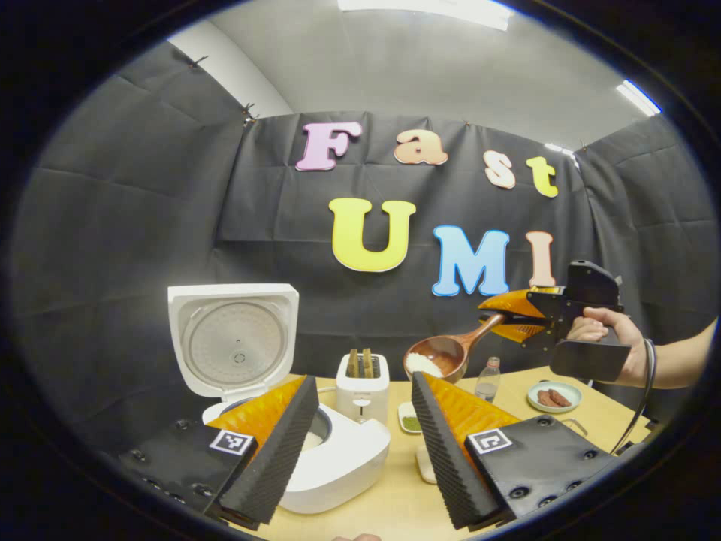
the spot at pixel column 497, row 351 ↔ the spot at pixel column 180, row 373 distance (m)	1.398
the spot at pixel column 497, row 351 or the spot at pixel column 345, row 95 nearer camera	spot at pixel column 497, row 351
camera range to the spot at pixel column 159, row 264 (m)	0.652
closer one (the spot at pixel column 492, row 137, the spot at pixel column 180, row 373)	spot at pixel column 180, row 373
the spot at pixel column 294, row 162 camera distance (m)	1.019
distance camera to the spot at pixel column 242, row 155 (m)	1.003
